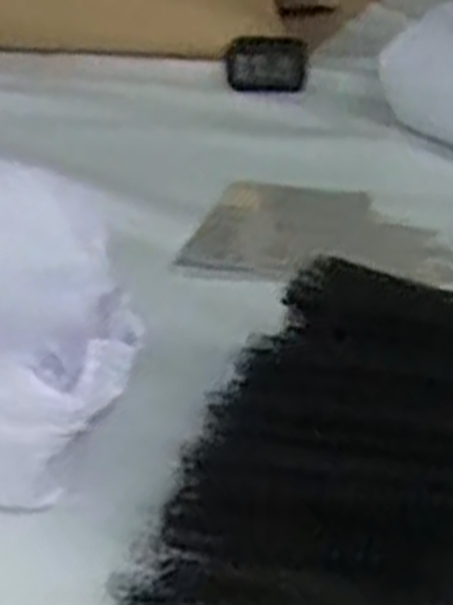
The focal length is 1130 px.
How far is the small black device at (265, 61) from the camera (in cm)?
123.8
